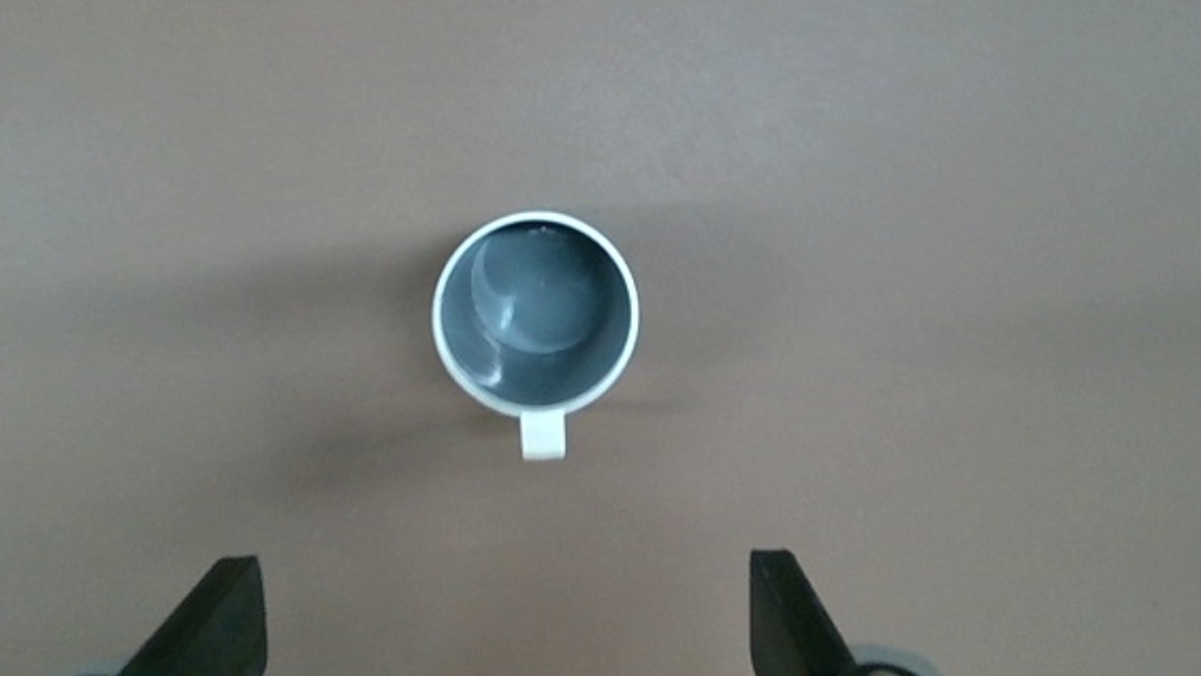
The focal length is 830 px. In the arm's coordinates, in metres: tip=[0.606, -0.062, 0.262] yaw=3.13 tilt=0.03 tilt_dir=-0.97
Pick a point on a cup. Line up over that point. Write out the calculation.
Cup: pixel (536, 297)
Where the gripper would land: (546, 341)
Error right in the picture ≈ -0.004 m
Error up in the picture ≈ 0.023 m
Picture right, in the arm's axes = (cos(yaw), sin(yaw)) = (cos(3.13), sin(3.13)) = (-1.000, 0.012)
Picture up, in the arm's axes = (-sin(yaw), cos(yaw)) = (-0.012, -1.000)
Move = error right × picture right + error up × picture up = -0.004 × (-1.000, 0.012) + 0.023 × (-0.012, -1.000) = (0.004, -0.023) m
Goal = tip + move = (0.606, -0.062) + (0.004, -0.023) = (0.610, -0.085) m
Length of the move = √(0.004² + (-0.023)²) = 0.023 m
Lined up before moving (within 0.02 m)? 0.023 ≥ 0.02, so no
